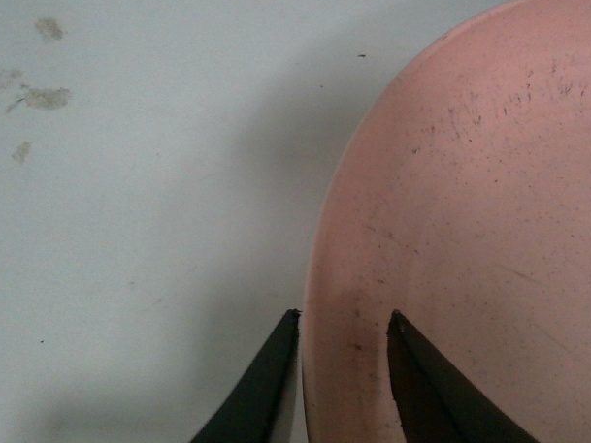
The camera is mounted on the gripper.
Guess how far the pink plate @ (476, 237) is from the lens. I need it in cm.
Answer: roughly 11.5 centimetres
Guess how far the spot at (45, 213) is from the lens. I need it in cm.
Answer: roughly 12.2 centimetres
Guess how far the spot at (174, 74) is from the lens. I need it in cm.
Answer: roughly 14.2 centimetres
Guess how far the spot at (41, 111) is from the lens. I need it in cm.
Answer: roughly 13.5 centimetres
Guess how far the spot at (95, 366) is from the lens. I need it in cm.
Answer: roughly 10.8 centimetres
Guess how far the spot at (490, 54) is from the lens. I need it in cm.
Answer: roughly 11.8 centimetres
